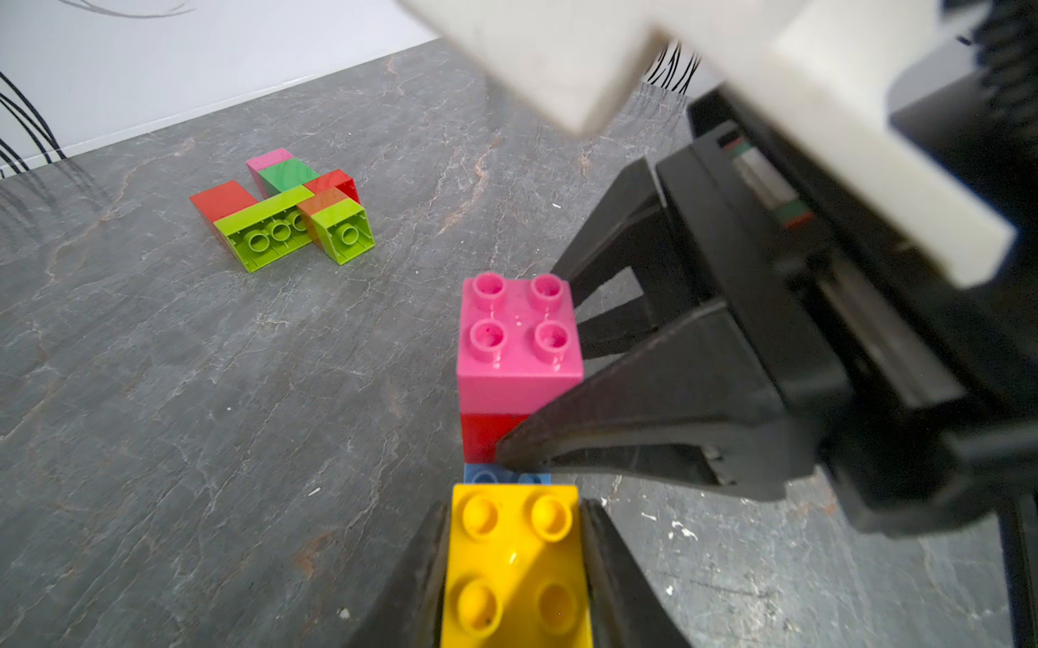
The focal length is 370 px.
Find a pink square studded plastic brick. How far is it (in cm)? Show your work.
Pixel: (520, 363)
Endpoints: (519, 413), (521, 280)
Span in the image = sqrt((521 - 519)^2 + (413 - 280)^2) = 133 px
Physical span ≈ 3.5 cm
Depth = focal length * physical span / span in the image = 370 * 3.5 / 133 = 9.7 cm
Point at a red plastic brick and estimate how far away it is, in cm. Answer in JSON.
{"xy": [337, 179], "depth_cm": 28.5}
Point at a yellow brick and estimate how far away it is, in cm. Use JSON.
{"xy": [517, 584], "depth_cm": 8.1}
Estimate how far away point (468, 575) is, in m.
0.082
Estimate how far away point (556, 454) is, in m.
0.103
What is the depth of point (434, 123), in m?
0.420
